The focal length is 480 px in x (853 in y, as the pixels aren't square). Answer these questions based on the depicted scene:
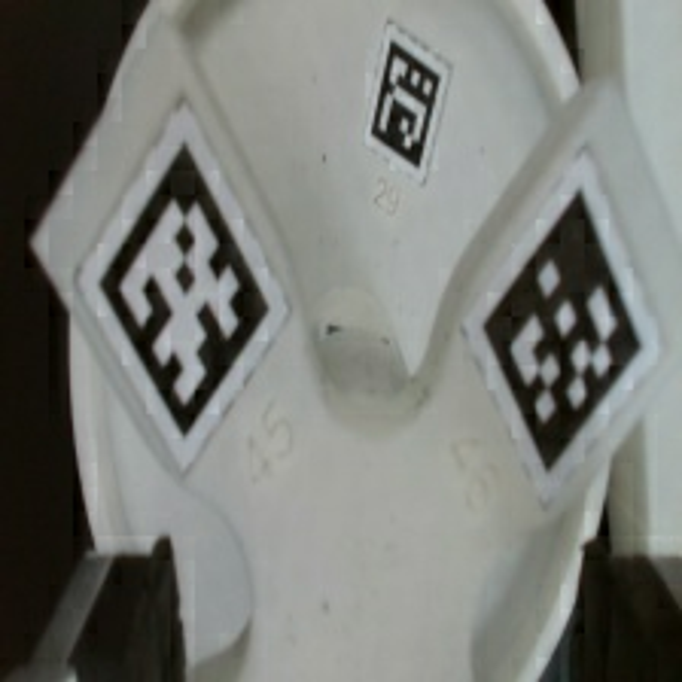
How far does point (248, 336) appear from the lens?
78mm

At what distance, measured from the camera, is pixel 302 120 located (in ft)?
0.599

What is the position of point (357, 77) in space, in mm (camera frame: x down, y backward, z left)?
(-55, -181, -4)

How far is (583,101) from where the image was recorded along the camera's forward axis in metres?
0.078

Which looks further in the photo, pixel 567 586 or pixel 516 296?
pixel 567 586

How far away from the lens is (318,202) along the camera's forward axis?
0.186 m

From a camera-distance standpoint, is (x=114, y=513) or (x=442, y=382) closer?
(x=442, y=382)

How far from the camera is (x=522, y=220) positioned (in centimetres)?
7.8

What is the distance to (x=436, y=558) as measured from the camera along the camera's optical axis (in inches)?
3.29

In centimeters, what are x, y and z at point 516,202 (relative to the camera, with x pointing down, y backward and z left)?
(-1.3, -8.1, -2.9)

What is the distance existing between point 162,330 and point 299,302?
0.022 meters

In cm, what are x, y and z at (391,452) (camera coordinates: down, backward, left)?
(1.1, -8.1, -0.8)

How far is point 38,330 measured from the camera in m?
0.193

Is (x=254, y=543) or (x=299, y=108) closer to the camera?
(x=254, y=543)

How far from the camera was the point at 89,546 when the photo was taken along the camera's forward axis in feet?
0.664

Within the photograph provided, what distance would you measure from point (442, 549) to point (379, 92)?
0.400ft

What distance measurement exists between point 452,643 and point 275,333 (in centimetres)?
4.4

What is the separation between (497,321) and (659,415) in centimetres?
13.2

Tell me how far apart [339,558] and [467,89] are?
0.131m

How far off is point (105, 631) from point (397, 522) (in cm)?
4.5

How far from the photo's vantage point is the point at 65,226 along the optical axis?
7.5 cm
